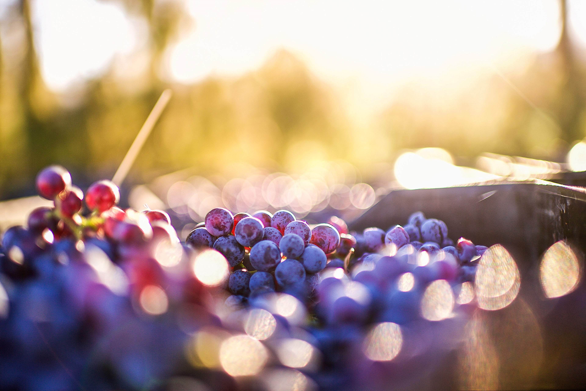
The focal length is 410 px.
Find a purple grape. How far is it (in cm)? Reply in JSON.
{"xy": [347, 312], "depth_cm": 15.4}
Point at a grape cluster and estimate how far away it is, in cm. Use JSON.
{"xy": [267, 251], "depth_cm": 19.7}
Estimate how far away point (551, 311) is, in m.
0.15
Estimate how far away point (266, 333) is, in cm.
13.9
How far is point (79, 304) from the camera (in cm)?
13.0
